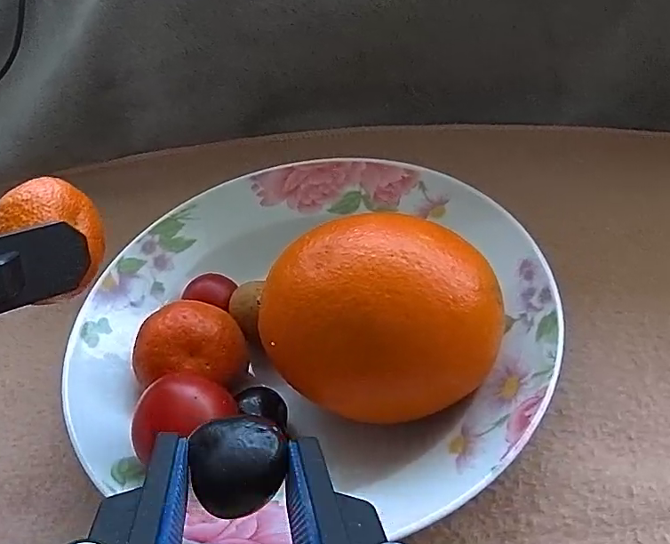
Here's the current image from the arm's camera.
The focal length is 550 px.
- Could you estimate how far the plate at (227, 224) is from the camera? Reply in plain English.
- Estimated at 244 mm.
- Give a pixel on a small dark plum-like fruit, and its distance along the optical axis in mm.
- (238, 477), 107 mm
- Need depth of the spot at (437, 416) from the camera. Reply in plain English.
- It's about 167 mm away.
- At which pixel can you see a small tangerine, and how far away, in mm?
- (192, 344), 175 mm
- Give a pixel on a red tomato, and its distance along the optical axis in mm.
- (179, 411), 148 mm
